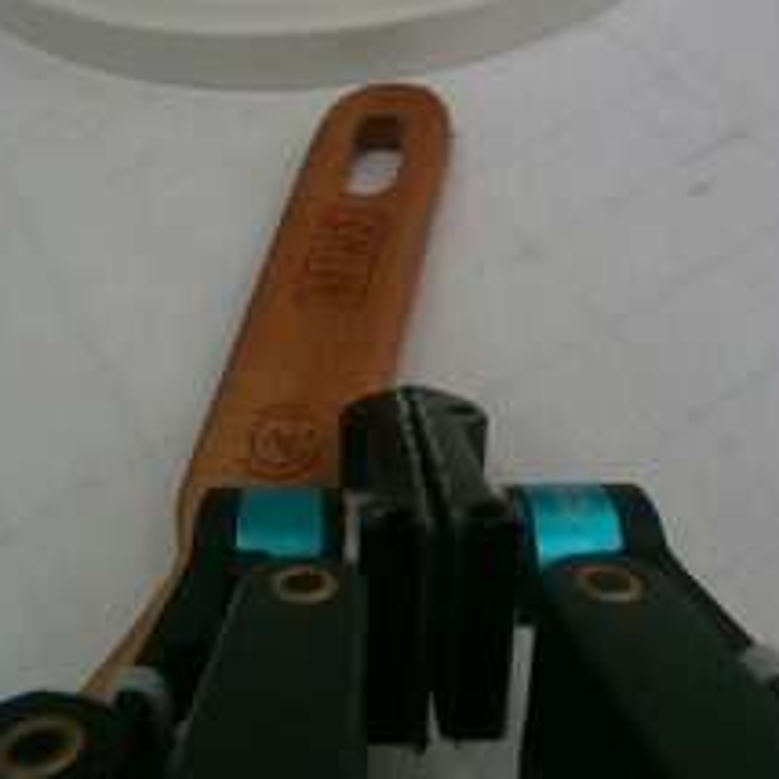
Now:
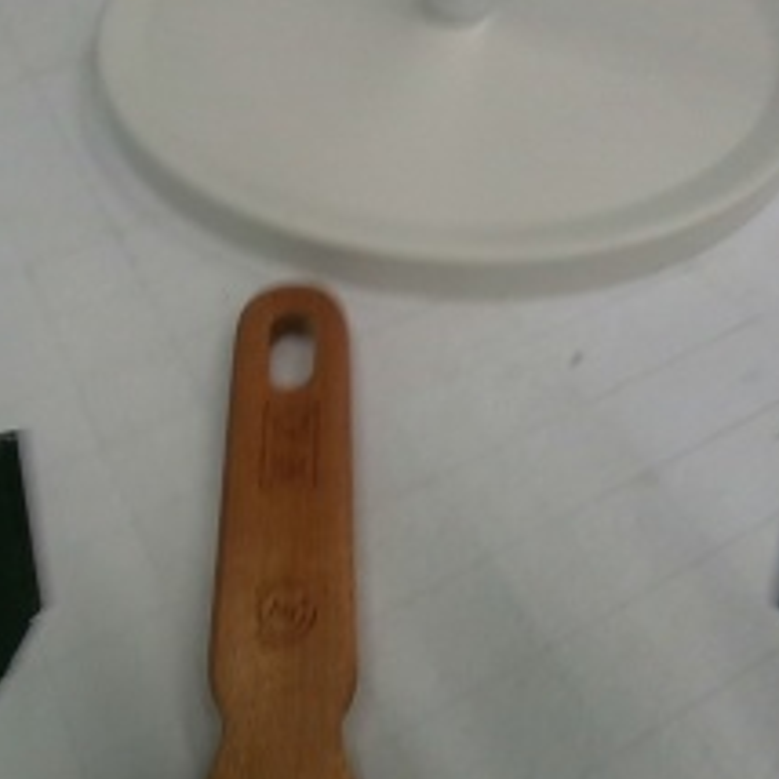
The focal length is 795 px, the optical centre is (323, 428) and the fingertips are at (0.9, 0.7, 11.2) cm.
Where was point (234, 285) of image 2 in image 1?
[66, 101]
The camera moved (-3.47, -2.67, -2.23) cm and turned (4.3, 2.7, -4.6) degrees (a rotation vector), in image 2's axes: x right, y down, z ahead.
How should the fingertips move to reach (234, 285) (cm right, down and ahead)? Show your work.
Match in image 1: (66, 101)
Lens distortion: small
With the camera's turn undone = (66, 101) rotated by (-4.3, -2.7, 4.6) degrees = (57, 144)
Shift in x = 57 − 234 = -177 px
Pixels from centre = 57 − 323 = -266 px
Depth = (focal length × move right − pixels from centre × move ahead) / shift = (795 × (-3.47) − (-266) × (-2.23)) / (-177) = (-2758.65 − 593.18) / (-177) = -3351.83 / (-177) = 18.9 cm
Right of the camera = (x − centre x) × depth / focal length = (234 − 323) × 18.9 / 795 = -2.1 cm
Down from the camera = (y − centre y) × depth / focal length = (285 − 428) × 18.9 / 795 = -3.4 cm
Offset = (right, down, depth) − fingertips = (-2.1, -3.4, 18.9) − (0.9, 0.7, 11.2) = (-3.0, -4.1, 7.7) cm
Would the fingertips close on that exact spot? no
